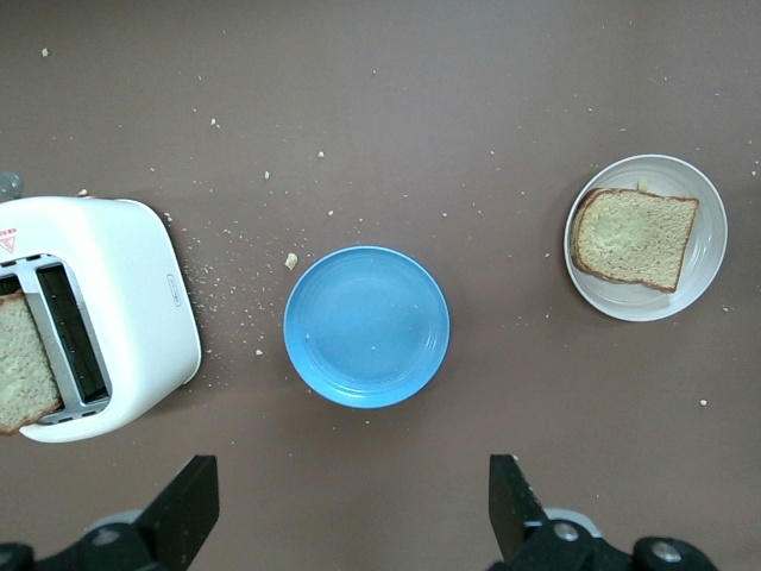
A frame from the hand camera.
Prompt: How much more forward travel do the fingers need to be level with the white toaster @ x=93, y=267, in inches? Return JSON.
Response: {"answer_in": 9.4}

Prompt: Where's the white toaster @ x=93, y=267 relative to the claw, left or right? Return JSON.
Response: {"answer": "left"}

